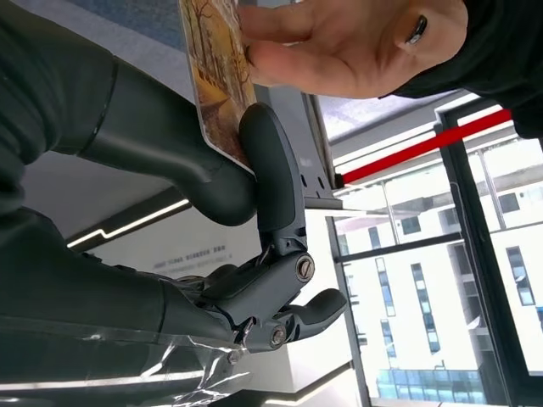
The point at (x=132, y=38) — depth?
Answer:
Approx. 1.90 metres
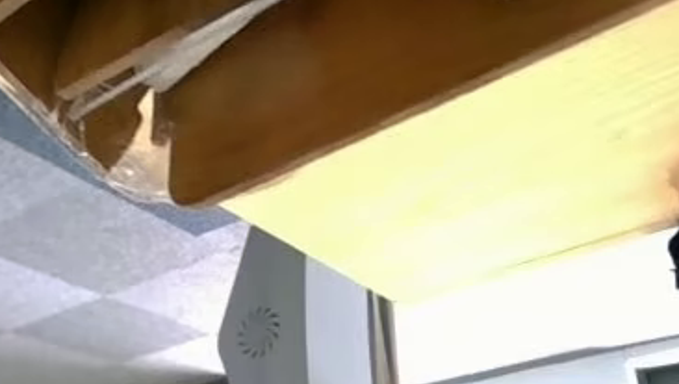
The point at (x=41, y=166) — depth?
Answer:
Approx. 1.97 metres
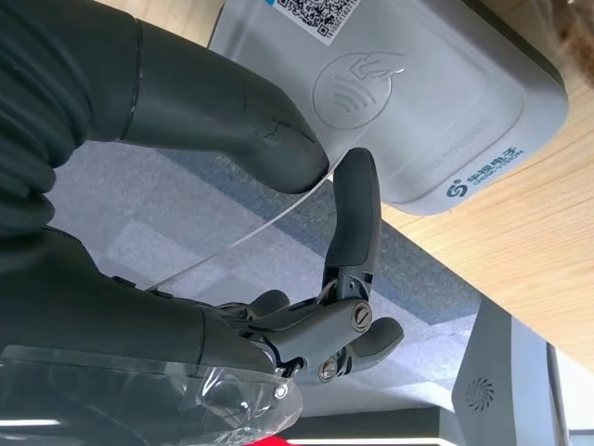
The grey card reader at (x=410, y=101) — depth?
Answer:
Approx. 0.14 metres
